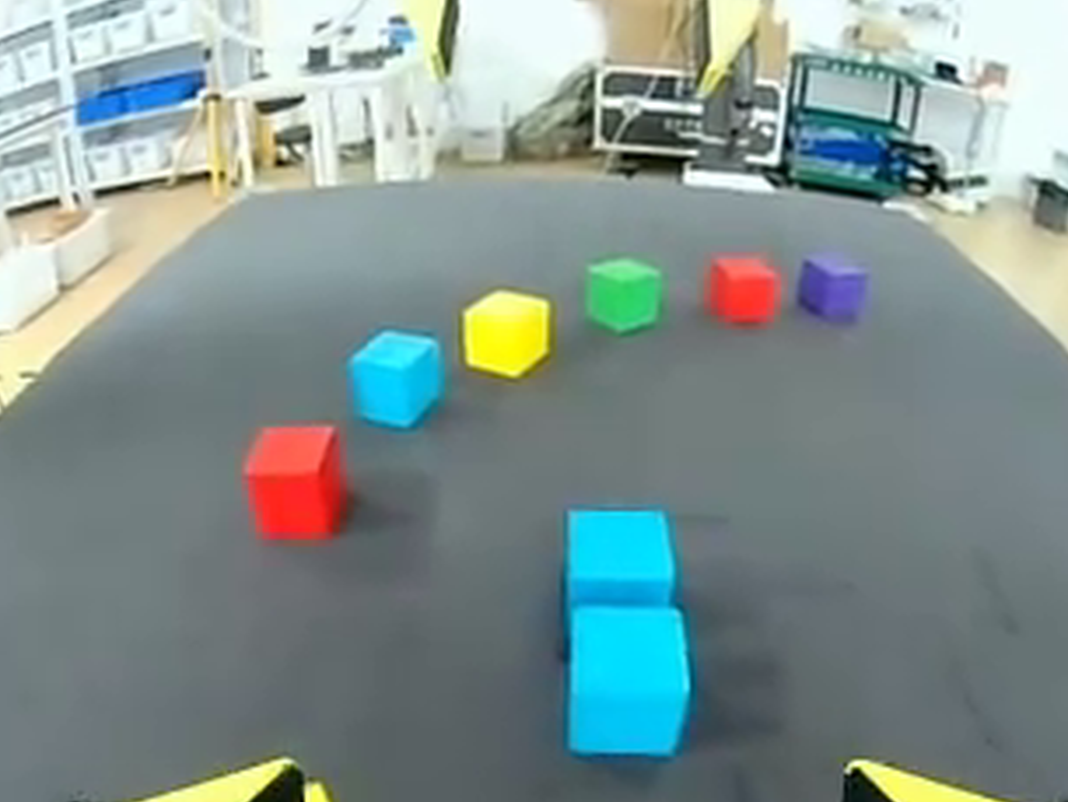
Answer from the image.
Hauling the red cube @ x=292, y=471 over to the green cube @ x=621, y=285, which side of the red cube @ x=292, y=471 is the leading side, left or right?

right

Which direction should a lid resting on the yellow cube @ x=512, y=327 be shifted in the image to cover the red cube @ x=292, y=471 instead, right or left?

left

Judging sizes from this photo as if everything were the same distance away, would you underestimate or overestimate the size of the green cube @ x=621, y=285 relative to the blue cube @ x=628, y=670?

underestimate

